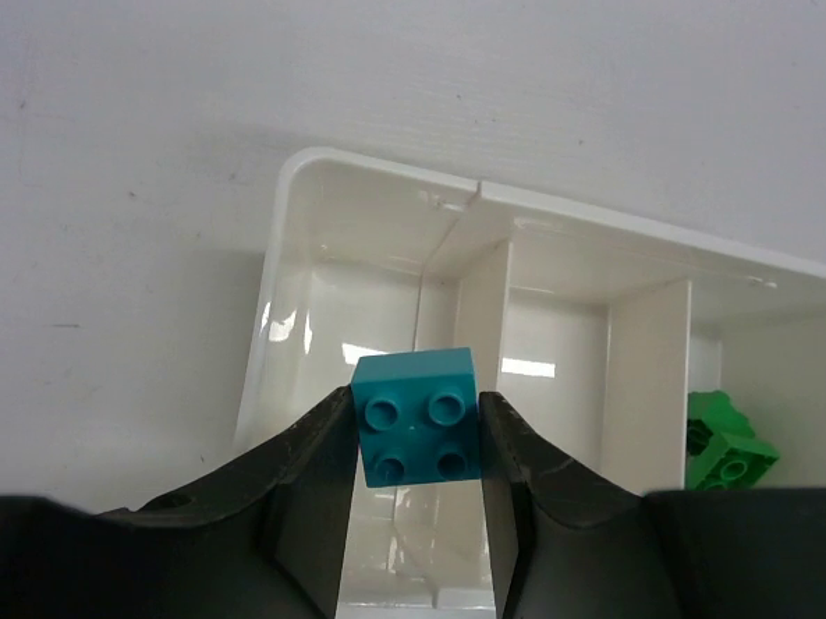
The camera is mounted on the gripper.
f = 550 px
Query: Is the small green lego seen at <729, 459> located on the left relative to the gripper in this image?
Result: no
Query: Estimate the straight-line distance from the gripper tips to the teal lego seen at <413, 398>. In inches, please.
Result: 0.4
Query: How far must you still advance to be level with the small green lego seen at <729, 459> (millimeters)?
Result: 39
